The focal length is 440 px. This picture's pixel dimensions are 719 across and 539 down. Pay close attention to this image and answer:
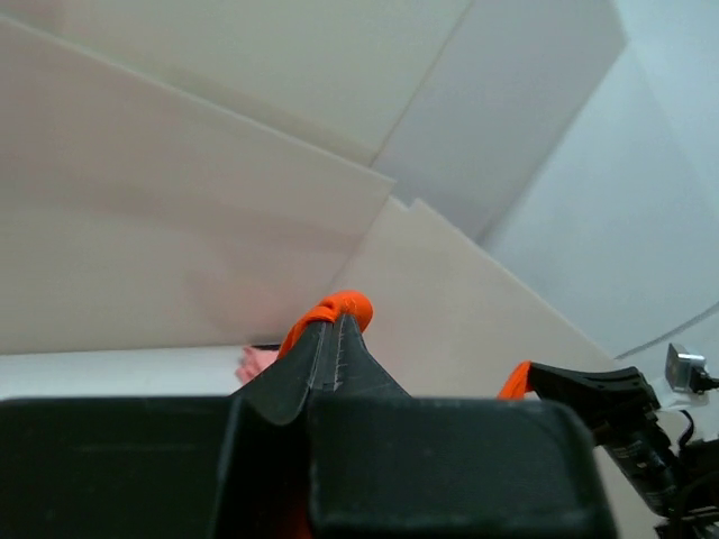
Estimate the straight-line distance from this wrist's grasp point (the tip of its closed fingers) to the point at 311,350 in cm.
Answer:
4.3

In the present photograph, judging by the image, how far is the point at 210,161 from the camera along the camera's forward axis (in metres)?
0.77

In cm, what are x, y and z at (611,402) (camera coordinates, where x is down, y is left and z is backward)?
(13.8, -28.0, -46.8)

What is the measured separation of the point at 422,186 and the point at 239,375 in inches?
26.47

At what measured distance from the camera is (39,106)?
0.58m

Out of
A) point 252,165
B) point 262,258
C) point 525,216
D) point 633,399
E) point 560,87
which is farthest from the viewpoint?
point 525,216

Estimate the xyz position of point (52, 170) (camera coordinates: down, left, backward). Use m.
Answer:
(-0.152, 0.437, -0.639)

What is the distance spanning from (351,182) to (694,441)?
748mm

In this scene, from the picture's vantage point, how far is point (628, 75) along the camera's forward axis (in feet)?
4.13

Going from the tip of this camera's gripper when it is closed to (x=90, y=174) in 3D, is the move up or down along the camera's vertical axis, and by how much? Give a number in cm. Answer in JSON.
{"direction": "up", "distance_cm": 16.9}

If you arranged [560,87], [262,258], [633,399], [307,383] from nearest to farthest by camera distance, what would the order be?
[307,383] < [633,399] < [262,258] < [560,87]

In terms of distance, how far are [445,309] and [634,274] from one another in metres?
0.64

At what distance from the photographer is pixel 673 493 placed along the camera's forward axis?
0.45 meters

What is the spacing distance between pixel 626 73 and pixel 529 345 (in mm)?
956

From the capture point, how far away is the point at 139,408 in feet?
0.11

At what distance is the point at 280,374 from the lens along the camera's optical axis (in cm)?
9.2

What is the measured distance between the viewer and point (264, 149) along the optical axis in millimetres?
813

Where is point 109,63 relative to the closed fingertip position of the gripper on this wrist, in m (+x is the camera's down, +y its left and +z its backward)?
(-0.304, 0.324, -0.446)

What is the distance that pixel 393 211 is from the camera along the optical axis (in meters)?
1.07

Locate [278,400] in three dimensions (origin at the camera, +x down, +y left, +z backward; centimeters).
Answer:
(2.2, 1.3, -7.7)

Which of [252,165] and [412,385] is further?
[412,385]

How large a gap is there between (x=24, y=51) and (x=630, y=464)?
85.5 cm

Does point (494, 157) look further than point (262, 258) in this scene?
Yes

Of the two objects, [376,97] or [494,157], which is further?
[494,157]

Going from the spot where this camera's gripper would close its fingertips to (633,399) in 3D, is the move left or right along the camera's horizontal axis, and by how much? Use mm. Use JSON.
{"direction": "right", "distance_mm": 302}

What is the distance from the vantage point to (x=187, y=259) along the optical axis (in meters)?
0.87

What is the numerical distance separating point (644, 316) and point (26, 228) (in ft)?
4.63
